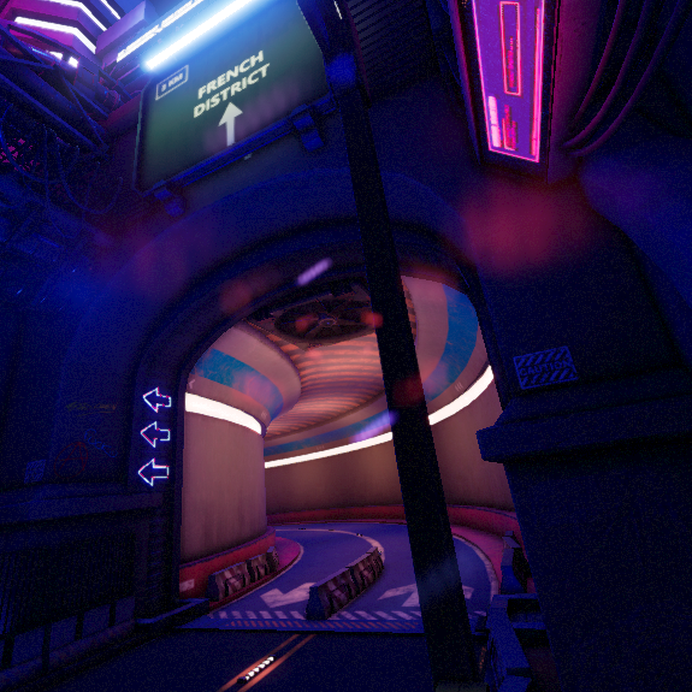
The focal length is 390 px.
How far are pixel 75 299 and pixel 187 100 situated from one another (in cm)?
789

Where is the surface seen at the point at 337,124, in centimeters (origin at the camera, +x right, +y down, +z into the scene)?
(-24, -611, 1051)

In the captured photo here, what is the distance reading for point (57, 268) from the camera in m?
12.5

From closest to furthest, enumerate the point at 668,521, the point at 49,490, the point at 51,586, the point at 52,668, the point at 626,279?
the point at 668,521, the point at 626,279, the point at 52,668, the point at 51,586, the point at 49,490

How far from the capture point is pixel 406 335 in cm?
231

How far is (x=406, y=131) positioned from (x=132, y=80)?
18.2 meters

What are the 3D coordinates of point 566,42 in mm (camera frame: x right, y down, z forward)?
(2856, -3942, 4981)

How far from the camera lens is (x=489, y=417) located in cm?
2188

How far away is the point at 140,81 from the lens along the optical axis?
20023mm

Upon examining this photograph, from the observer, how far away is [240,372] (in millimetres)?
21053

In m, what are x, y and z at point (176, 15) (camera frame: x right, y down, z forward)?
(-8.00, -15.60, 17.72)

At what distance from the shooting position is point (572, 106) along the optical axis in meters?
5.91

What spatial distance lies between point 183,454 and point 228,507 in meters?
4.36

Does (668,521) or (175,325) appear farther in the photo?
(175,325)

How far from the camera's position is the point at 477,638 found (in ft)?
28.9

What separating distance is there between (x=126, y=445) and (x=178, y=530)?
3935mm

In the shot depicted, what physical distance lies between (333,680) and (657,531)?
655cm

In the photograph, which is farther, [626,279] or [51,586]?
[51,586]

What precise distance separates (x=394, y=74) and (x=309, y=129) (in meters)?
2.66

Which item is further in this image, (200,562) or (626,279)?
(200,562)

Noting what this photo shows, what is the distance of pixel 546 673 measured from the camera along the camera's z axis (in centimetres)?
674

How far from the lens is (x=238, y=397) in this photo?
2193 centimetres

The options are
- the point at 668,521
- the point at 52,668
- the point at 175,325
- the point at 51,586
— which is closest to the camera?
the point at 668,521
